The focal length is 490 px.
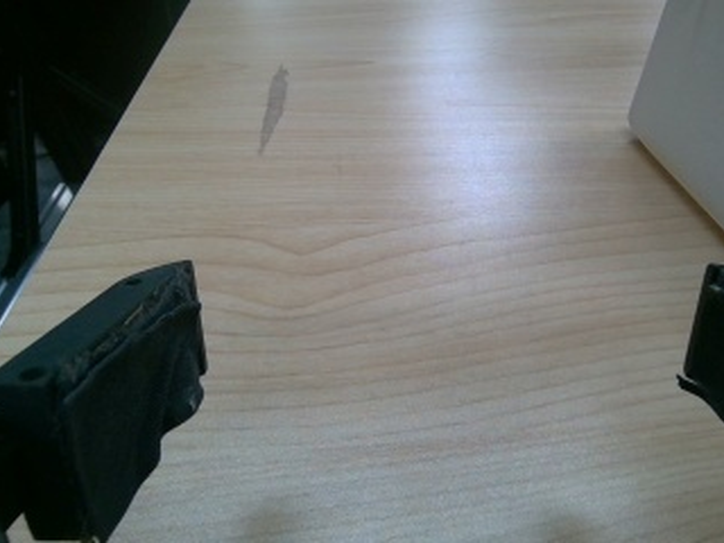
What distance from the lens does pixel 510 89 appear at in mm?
265

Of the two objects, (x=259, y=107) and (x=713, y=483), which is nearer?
(x=713, y=483)

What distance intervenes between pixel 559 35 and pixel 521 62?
0.196 feet

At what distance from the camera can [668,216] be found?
7.31 inches

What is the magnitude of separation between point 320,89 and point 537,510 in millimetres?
227

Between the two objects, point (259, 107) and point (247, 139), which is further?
point (259, 107)

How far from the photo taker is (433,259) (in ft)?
0.562

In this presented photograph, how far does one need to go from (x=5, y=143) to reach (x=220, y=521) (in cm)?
128.3

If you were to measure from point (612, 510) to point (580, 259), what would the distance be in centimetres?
8.7

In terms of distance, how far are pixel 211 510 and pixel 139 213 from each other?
0.395 ft

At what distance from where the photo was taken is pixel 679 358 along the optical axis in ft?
0.456

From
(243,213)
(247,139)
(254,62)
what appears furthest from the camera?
(254,62)

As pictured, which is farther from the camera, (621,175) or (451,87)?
(451,87)

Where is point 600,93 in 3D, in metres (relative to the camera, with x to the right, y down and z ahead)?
(0.132, -0.098, 0.261)

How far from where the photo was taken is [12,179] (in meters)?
1.119

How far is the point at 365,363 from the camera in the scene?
14.2 cm

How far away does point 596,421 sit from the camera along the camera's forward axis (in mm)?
126

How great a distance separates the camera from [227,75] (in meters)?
0.279

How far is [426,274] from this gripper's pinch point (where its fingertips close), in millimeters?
54

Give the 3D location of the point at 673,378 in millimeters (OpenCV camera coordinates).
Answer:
(89, 31, 134)

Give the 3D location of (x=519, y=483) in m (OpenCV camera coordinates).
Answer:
(0.038, 0.051, 0.116)

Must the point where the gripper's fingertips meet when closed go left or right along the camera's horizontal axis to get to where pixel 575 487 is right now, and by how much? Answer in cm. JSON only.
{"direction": "right", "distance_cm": 3.4}

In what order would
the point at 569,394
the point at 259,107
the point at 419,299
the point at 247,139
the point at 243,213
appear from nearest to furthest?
the point at 569,394, the point at 419,299, the point at 243,213, the point at 247,139, the point at 259,107

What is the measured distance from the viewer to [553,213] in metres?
0.188

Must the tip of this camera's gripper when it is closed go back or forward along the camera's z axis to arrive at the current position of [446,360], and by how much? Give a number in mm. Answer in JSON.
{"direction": "forward", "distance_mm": 29}

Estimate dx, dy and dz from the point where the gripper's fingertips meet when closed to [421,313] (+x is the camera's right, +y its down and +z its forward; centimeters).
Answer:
(0.2, 0.6, 4.2)

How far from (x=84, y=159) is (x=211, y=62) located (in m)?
1.173
